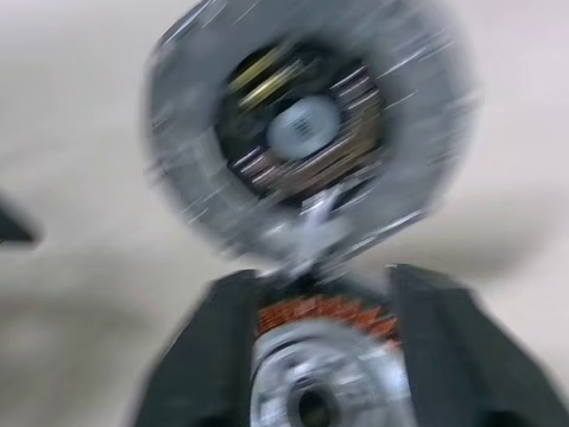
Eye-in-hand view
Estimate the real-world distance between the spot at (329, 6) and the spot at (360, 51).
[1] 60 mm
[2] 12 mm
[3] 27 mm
[2]
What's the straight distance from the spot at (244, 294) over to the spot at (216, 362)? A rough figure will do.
18 mm
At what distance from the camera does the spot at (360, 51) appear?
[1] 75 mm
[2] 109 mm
[2]
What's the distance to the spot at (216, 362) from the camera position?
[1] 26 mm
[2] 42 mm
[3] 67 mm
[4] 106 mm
[3]
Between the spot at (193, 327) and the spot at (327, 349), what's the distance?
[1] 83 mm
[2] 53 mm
[2]
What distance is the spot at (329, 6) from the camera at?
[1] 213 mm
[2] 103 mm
[2]
